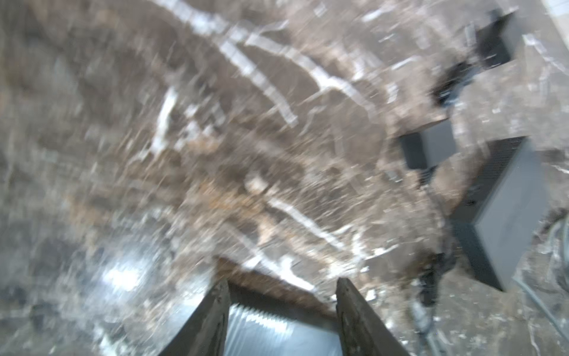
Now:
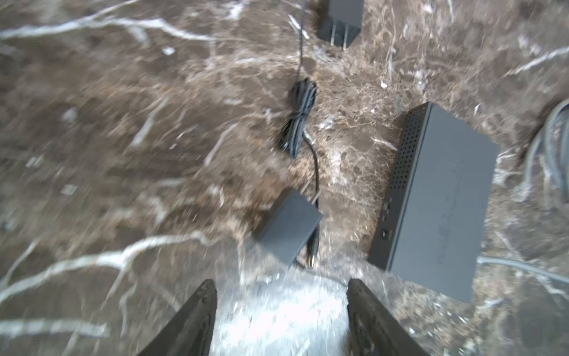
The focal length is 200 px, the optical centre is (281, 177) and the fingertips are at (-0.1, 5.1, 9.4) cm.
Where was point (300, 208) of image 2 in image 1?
[439, 143]
